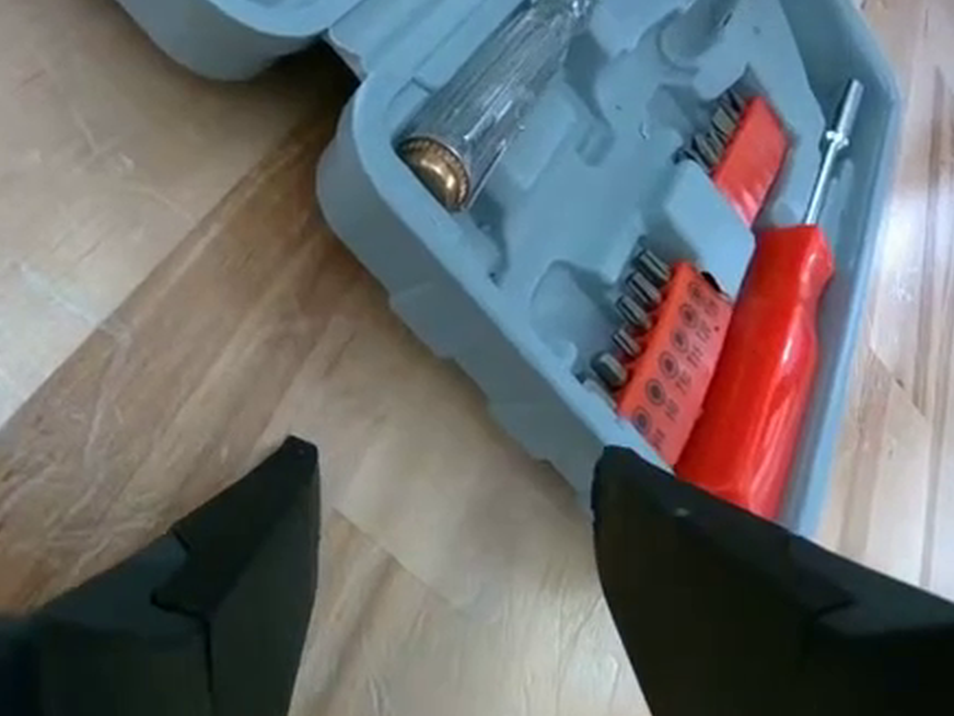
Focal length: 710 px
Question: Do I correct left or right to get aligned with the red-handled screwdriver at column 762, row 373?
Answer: right

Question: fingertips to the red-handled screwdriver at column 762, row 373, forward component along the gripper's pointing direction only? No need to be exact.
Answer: 0.04 m

